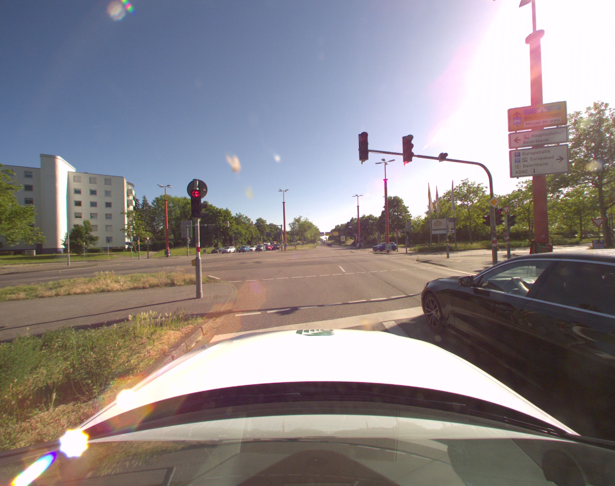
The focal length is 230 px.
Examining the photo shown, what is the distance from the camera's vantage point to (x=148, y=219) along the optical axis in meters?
79.8

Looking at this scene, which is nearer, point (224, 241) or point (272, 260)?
point (272, 260)

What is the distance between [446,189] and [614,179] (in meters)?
18.5

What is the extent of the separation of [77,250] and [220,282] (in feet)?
171

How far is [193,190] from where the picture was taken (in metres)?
6.54

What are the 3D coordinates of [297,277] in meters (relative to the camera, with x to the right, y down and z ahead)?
(-0.67, 1.64, 10.56)

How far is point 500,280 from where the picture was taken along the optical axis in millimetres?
2849

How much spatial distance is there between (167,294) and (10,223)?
5192 centimetres

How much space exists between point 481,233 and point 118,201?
101 metres

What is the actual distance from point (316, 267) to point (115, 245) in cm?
6339

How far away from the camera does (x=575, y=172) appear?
881 inches

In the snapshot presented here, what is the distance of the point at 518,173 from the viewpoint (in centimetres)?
963

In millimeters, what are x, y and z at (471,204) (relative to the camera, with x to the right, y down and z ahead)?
(24328, -5527, 35154)

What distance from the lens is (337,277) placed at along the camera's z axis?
1029 centimetres

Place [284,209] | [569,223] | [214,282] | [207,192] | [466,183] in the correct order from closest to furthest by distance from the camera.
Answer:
1. [207,192]
2. [214,282]
3. [466,183]
4. [284,209]
5. [569,223]

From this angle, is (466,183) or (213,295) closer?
(213,295)

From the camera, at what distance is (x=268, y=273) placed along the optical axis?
12062mm

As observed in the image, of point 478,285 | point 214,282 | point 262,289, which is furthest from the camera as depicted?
point 214,282

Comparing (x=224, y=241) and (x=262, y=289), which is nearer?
(x=262, y=289)

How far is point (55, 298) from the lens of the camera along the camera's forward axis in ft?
24.9

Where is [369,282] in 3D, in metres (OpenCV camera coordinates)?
(2.26, 1.56, 8.99)

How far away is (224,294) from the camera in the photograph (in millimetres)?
7228

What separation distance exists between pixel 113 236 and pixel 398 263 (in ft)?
220
